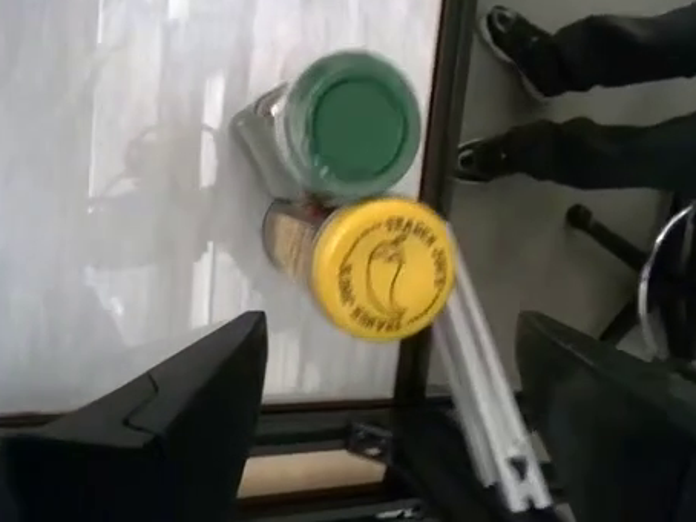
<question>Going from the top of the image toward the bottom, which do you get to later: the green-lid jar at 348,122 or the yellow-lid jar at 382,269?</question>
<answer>the yellow-lid jar</answer>
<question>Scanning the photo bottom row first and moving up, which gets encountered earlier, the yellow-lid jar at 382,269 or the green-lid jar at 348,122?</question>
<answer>the yellow-lid jar</answer>
